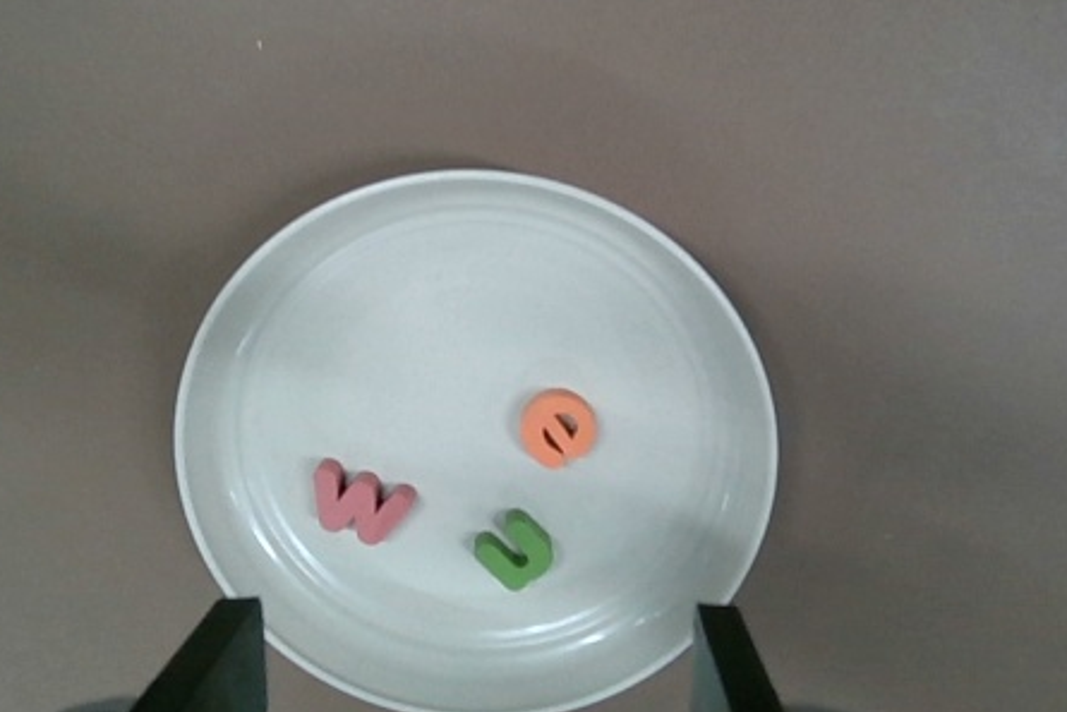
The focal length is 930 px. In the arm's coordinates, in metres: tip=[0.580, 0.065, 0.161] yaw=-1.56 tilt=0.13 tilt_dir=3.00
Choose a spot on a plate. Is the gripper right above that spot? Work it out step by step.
Plate: at (382, 341)
Spot straight below the gripper: (518, 366)
Offset right in the image ~ -0.046 m
Offset up in the image ~ 0.009 m
Image right, in the arm's axes = (cos(yaw), sin(yaw)) = (cos(-1.56), sin(-1.56)) = (0.011, -1.000)
Image up, in the arm's axes = (-sin(yaw), cos(yaw)) = (1.000, 0.011)
Move = offset right * image right + offset up * image up = -0.046 * (0.011, -1.000) + 0.009 * (1.000, 0.011) = (0.008, 0.046) m
New position = tip + move = (0.580, 0.065) + (0.008, 0.046) = (0.588, 0.111) m
Length of the move = sqrt(0.008**2 + 0.046**2) = 0.047 m
Lined up (within 0.02 m)? 0.047 >= 0.02, so no
